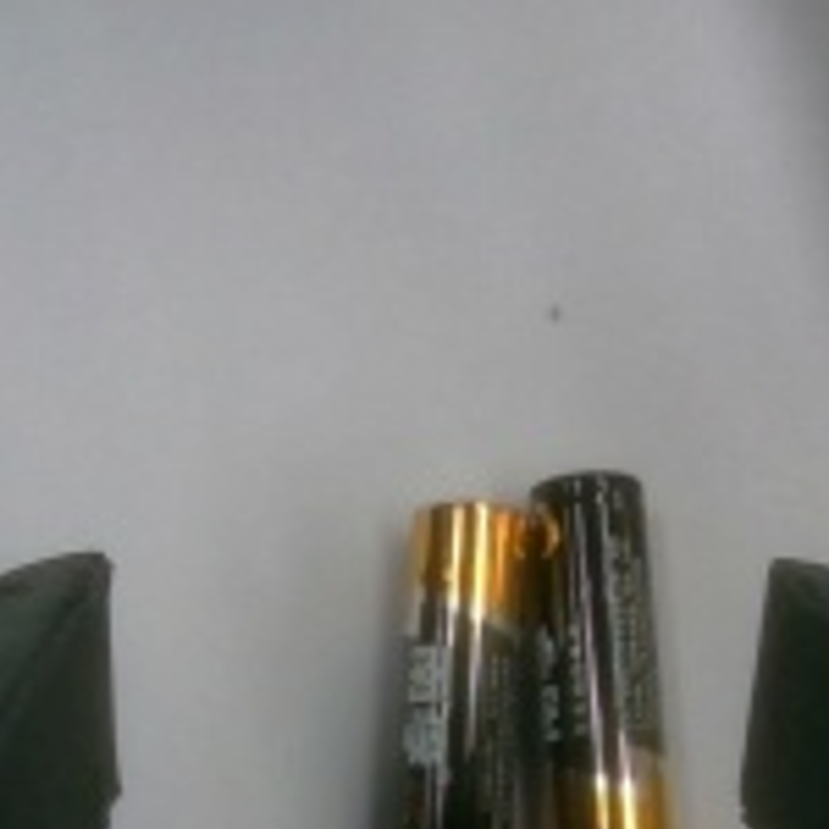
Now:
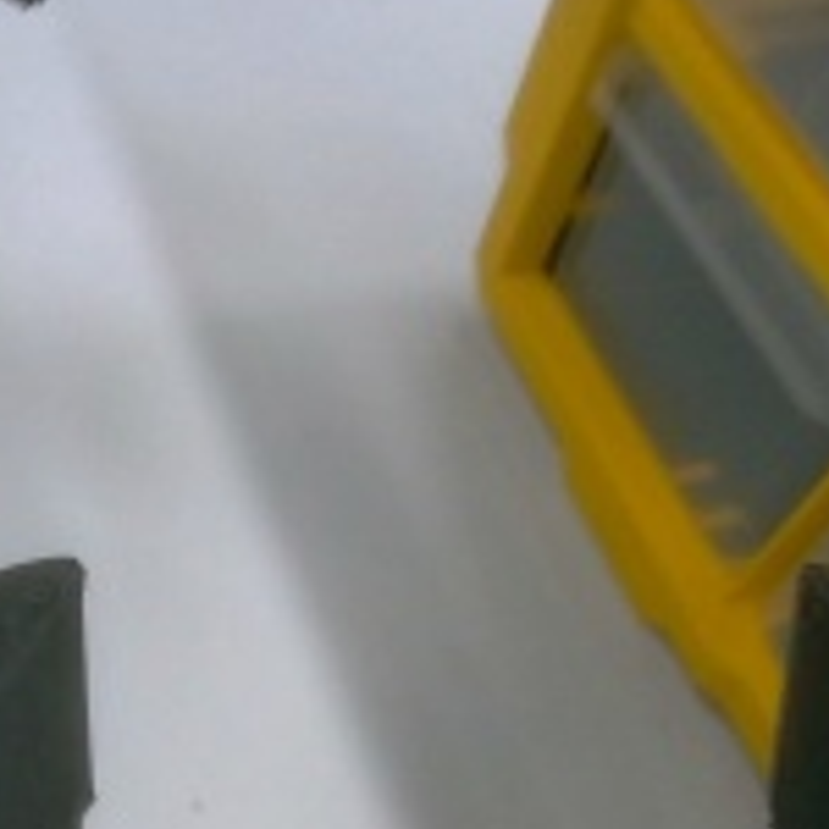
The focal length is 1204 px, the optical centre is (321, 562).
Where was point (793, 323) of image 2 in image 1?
out of view
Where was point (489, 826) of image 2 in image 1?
out of view
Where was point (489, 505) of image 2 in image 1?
out of view
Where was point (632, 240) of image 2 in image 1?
out of view
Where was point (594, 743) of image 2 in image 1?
out of view
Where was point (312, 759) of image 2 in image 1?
[759, 251]
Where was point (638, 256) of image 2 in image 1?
out of view
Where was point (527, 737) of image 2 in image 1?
out of view
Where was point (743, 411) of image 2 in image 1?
out of view
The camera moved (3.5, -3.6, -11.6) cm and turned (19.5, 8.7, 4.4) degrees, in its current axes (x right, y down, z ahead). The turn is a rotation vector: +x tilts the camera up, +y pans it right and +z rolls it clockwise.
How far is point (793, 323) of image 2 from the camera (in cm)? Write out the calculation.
In image 1: out of view, so can't triangulate
Depth by eye ≈ 26.0 cm
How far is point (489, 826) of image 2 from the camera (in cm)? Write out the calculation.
In image 1: out of view, so can't triangulate
Depth by eye ≈ 29.0 cm
